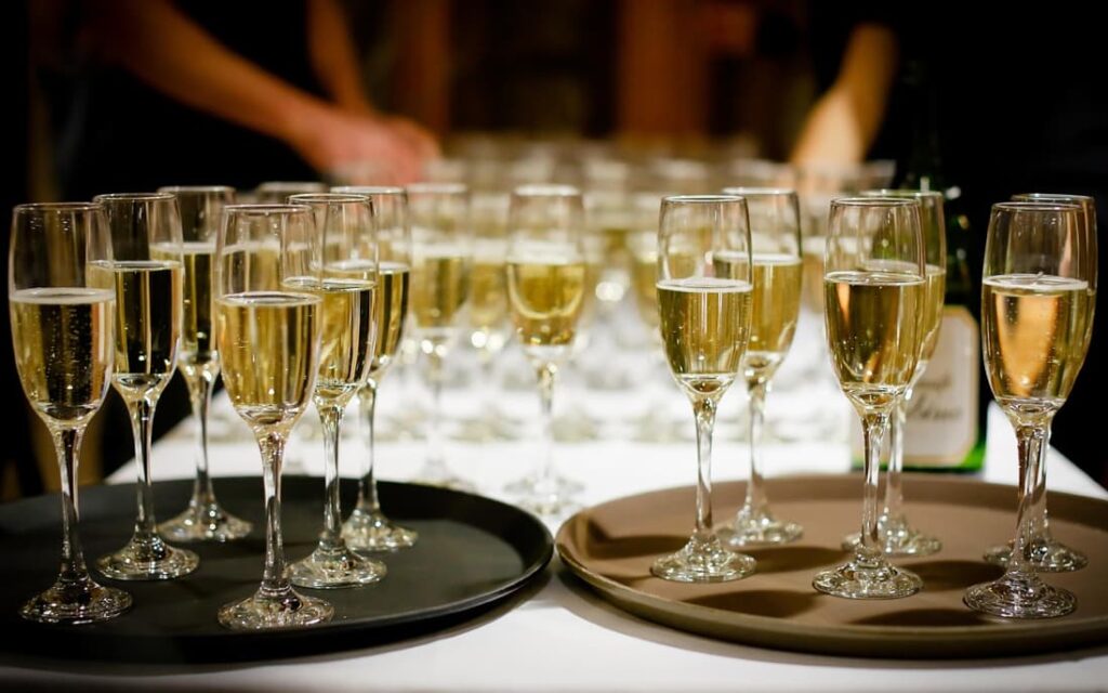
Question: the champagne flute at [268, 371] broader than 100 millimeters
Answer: No.

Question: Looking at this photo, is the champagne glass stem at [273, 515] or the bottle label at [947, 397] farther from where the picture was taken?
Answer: The bottle label.

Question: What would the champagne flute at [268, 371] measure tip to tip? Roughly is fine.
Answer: Approx. 201 millimeters.

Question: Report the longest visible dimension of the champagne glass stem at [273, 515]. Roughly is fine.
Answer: Approx. 80 millimeters.

